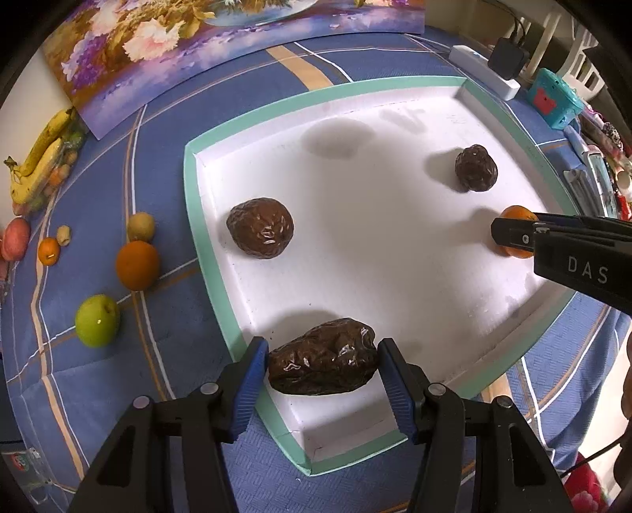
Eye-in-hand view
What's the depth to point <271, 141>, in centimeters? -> The camera is 17cm from point <271, 141>.
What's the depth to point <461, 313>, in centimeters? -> The camera is 14cm from point <461, 313>.
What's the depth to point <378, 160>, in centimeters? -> The camera is 16cm from point <378, 160>.
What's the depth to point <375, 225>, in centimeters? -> The camera is 15cm from point <375, 225>.
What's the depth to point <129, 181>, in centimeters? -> The camera is 17cm from point <129, 181>.
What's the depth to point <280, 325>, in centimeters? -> The camera is 14cm from point <280, 325>.
